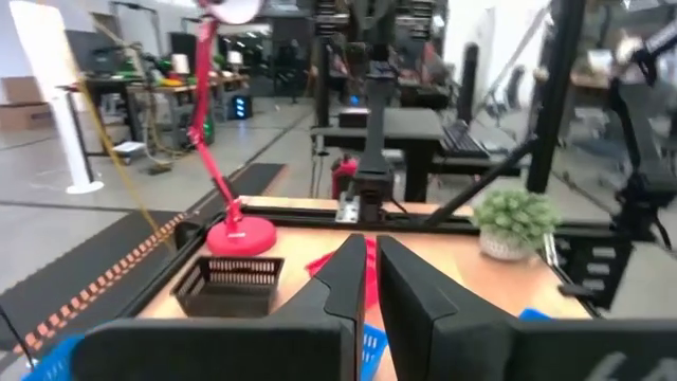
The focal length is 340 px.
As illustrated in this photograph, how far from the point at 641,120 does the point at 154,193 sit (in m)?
3.392

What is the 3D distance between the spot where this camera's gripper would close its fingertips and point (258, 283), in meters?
0.537

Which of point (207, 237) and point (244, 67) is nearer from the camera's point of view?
point (207, 237)

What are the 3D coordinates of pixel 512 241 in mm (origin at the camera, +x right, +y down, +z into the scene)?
(328, 91, 653)

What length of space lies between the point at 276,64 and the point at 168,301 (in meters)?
5.317

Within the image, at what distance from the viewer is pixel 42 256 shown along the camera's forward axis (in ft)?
7.025

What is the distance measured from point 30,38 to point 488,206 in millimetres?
4094

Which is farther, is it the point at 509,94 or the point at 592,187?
the point at 509,94

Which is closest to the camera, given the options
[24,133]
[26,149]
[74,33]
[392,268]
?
[392,268]

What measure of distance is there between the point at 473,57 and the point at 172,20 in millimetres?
4201

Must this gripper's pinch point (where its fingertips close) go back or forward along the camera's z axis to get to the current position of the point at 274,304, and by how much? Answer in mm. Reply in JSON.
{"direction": "forward", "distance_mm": 458}

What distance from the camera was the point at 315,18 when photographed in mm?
524

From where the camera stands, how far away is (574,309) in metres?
0.559

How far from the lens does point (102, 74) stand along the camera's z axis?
11.634 ft

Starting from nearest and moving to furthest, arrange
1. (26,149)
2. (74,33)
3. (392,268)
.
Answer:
(392,268) < (74,33) < (26,149)

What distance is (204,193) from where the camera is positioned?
10.360 ft

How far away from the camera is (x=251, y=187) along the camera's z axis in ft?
10.641

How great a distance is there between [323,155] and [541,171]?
751 mm

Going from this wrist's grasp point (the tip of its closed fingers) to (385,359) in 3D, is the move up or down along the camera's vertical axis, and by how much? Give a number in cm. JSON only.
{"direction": "down", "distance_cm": 20.5}

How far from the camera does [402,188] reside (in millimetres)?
1190

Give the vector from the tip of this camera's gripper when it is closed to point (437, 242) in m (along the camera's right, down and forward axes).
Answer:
(0.202, 0.089, 0.646)

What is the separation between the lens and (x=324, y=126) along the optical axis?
1.234 meters

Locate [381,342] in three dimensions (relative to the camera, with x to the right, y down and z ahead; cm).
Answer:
(5.0, 18.5, 42.5)

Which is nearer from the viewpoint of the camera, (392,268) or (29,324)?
(392,268)

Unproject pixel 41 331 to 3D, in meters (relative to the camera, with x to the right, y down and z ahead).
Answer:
(-1.393, 0.640, 1.578)

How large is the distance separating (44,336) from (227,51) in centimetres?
460.1

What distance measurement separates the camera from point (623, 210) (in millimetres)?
753
